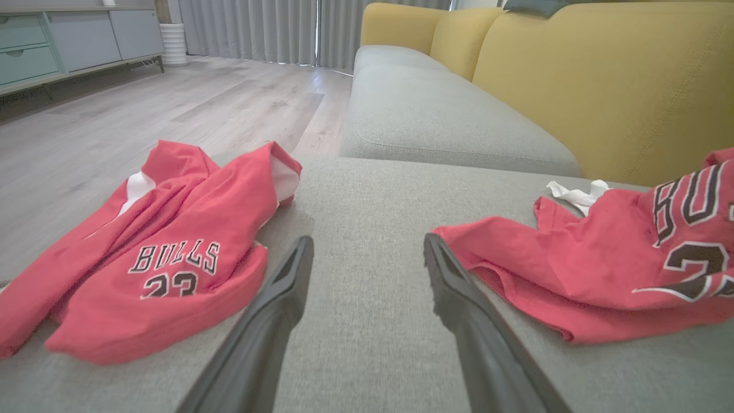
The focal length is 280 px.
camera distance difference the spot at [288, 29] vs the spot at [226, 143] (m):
1.84
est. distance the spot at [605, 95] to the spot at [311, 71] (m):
3.01
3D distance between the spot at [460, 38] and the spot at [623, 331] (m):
1.93
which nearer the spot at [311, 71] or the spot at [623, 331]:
spot at [623, 331]
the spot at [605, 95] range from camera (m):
0.63
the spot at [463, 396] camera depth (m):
0.16
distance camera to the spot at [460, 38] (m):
1.67
